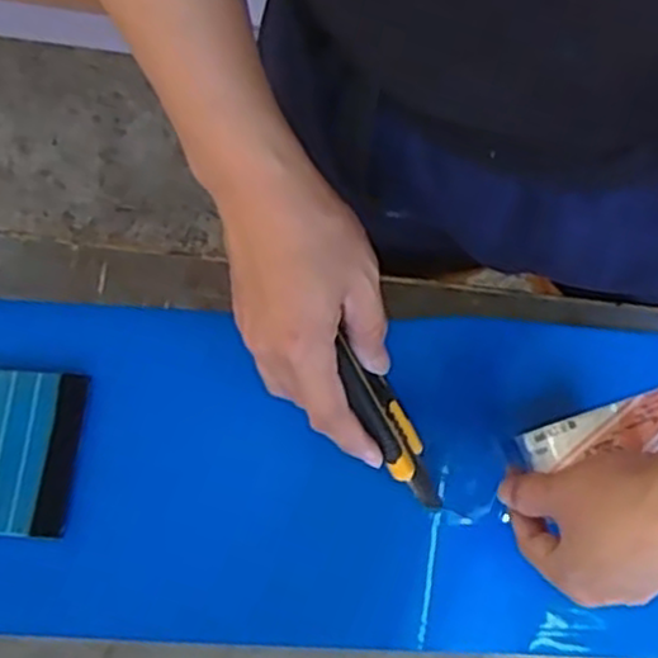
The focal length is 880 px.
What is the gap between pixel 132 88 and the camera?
1487 millimetres

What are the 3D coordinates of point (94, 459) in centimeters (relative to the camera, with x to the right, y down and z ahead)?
(-13.9, 7.8, 54.2)

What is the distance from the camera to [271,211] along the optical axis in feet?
1.420

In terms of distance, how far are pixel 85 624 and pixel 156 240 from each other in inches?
37.20

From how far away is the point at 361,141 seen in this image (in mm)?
456

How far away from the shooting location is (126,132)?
4.802ft

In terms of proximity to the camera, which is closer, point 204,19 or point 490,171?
point 204,19

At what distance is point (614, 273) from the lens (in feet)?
1.729

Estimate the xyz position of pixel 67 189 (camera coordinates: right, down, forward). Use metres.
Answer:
(-0.412, -0.222, 1.430)

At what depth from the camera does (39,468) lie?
0.538 m

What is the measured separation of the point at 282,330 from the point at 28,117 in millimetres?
1179

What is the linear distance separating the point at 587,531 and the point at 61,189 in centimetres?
120.4

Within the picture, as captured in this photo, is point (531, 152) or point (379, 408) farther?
point (379, 408)

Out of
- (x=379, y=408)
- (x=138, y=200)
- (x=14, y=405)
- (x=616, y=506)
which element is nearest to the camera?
(x=616, y=506)

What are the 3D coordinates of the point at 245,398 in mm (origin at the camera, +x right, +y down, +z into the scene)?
(-52, 44, 560)

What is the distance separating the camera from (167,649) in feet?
1.670

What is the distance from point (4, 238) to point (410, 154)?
29.1cm

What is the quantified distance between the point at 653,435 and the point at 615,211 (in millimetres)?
126

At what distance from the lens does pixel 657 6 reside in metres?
0.291

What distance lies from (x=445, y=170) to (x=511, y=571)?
249 mm

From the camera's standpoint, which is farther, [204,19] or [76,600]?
[76,600]

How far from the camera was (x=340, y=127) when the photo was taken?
0.462m

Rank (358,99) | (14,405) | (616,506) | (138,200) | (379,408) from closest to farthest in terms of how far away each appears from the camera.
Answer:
(616,506) → (358,99) → (379,408) → (14,405) → (138,200)
